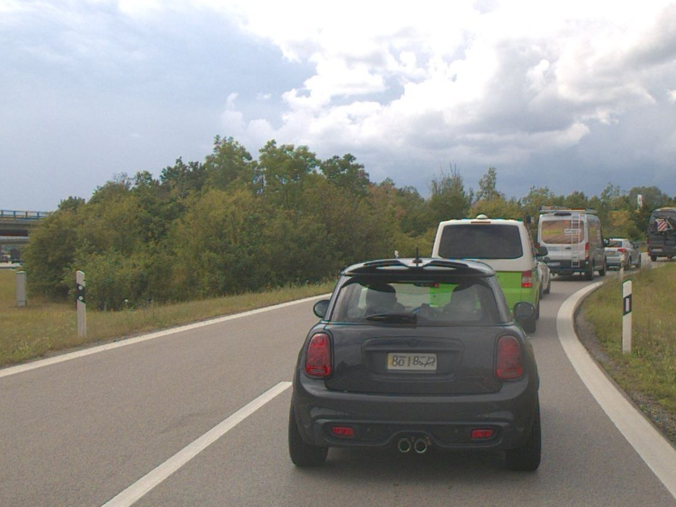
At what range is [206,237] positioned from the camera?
1685 inches

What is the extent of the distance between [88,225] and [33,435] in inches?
1394

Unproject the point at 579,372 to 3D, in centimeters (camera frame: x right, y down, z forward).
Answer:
(293, 138, 1198)

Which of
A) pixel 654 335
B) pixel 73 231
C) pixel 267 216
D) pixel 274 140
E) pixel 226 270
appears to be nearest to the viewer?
pixel 654 335

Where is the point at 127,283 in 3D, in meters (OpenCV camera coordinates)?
(-7.35, 1.01, 35.53)

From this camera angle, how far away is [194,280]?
3813 cm

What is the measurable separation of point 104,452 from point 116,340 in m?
9.16

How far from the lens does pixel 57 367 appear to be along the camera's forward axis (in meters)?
12.9

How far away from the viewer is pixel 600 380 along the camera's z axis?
11317 millimetres

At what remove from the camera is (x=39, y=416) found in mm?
8966

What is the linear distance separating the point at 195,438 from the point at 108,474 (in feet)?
4.01

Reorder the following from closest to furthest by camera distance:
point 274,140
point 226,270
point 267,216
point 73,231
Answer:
point 226,270
point 73,231
point 267,216
point 274,140

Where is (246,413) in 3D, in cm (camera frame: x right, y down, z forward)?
(-85, 141, 931)

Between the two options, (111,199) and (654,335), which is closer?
(654,335)

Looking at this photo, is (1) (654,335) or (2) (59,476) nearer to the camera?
(2) (59,476)

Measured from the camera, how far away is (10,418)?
9058mm

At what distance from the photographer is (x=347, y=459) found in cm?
653

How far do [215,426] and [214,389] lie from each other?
218 centimetres

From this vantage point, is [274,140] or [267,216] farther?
[274,140]

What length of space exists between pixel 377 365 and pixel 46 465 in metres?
2.56

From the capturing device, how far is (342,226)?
46.8 metres

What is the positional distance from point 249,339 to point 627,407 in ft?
26.8

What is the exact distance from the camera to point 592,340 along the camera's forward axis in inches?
653
